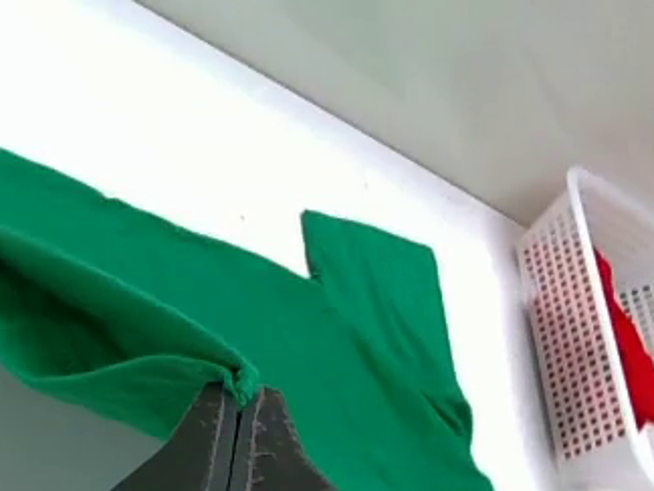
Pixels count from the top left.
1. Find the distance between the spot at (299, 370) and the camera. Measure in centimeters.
59.5cm
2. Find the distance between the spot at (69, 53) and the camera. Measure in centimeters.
58.3cm
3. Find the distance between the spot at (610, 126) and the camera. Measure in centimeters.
82.0cm
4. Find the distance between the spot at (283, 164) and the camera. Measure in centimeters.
69.4cm
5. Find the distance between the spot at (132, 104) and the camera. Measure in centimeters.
60.3cm
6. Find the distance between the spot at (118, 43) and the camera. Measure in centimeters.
62.1cm
